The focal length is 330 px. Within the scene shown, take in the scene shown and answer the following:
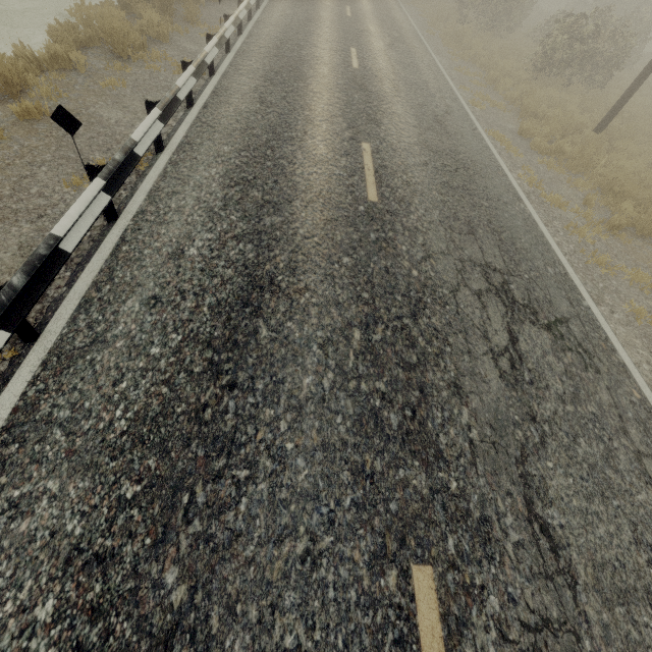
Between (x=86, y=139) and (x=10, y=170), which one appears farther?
(x=86, y=139)

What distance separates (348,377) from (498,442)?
1691mm

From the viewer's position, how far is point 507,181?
24.8ft

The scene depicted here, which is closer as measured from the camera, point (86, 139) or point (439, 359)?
point (439, 359)

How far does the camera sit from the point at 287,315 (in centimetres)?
388

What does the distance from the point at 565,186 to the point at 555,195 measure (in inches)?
49.0

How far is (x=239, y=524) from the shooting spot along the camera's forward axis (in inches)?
101

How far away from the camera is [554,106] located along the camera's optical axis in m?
12.2

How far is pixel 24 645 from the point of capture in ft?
6.64

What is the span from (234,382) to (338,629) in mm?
2099

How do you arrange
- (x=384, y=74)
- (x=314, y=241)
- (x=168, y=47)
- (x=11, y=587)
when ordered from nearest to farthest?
(x=11, y=587)
(x=314, y=241)
(x=168, y=47)
(x=384, y=74)

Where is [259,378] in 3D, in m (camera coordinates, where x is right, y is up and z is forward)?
(-0.68, -0.54, 3.33)

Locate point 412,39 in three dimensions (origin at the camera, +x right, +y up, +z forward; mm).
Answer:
(3866, 12879, 14641)

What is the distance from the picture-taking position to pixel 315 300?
13.5ft

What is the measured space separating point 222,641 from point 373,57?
14.8 meters

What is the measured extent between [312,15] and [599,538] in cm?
1837

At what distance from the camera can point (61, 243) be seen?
10.7 ft

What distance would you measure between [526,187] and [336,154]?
4826 mm

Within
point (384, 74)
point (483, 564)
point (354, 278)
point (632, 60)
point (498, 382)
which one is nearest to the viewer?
point (483, 564)

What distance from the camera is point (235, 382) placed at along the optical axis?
3270 millimetres

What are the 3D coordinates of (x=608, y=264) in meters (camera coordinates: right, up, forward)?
(5.51, 1.20, 6.36)

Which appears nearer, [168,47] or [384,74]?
[168,47]

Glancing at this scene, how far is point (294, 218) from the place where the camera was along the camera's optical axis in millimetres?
5035
